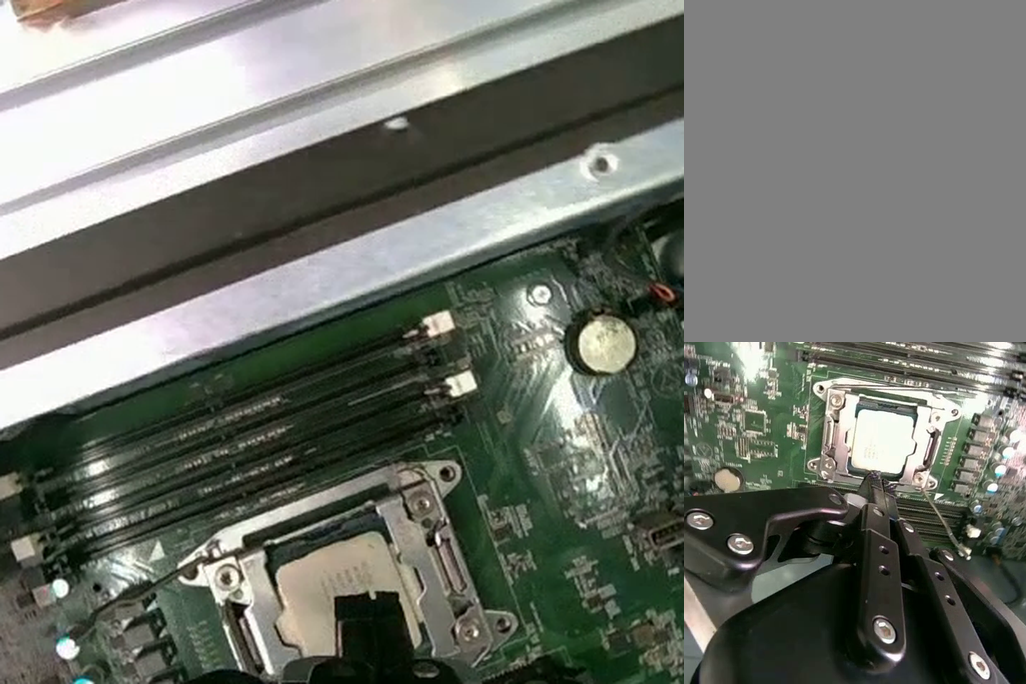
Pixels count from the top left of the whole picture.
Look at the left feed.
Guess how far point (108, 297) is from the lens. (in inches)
3.0 in

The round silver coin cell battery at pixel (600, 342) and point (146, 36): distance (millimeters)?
201 mm

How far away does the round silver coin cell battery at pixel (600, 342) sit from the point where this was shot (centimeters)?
22.5 cm

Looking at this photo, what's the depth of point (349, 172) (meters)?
0.076 m

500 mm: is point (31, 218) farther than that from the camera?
no

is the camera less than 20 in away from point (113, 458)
yes

